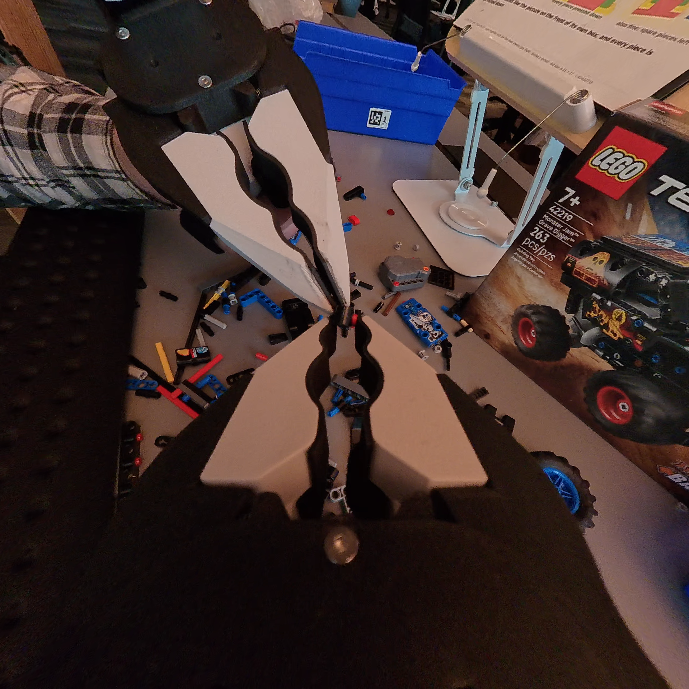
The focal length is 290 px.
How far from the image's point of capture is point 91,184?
9.35 inches

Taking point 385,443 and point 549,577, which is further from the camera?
point 385,443

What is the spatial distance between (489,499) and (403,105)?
658 mm

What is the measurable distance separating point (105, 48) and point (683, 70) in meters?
0.36

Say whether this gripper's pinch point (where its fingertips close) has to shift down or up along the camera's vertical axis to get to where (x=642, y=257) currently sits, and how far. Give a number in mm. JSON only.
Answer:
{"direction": "up", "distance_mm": 41}

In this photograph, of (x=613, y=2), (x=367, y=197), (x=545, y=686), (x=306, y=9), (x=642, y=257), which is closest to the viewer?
(x=545, y=686)

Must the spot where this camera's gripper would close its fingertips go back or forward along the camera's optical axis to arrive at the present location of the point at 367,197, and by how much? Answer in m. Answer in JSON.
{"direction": "forward", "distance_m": 0.281}

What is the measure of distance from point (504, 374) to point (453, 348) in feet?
0.18

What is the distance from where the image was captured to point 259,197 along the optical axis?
169 mm

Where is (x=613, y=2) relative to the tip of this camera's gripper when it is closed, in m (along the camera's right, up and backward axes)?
(0.233, 0.282, -0.099)

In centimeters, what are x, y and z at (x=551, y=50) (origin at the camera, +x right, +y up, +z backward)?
(19.3, 27.4, -27.0)

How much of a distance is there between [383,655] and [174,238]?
0.37m

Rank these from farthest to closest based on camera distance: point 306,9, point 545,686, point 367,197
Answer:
point 306,9 > point 367,197 > point 545,686

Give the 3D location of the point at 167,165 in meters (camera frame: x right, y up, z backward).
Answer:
(-0.076, 0.077, -0.124)

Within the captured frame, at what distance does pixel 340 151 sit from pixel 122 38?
43.8cm

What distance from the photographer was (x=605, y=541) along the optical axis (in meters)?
0.21

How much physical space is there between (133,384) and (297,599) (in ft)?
0.76

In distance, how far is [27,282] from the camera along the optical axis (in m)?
0.23

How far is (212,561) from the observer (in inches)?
1.85

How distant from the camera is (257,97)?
134mm

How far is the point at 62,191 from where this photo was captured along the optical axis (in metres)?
0.24

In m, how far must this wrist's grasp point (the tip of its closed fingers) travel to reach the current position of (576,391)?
0.24

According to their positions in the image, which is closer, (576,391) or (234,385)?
(234,385)

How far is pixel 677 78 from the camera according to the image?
0.20 metres

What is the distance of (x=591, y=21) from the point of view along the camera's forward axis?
0.26 metres

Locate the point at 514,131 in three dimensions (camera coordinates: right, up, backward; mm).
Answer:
(1294, 1619, -2201)

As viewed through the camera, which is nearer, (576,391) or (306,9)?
(576,391)
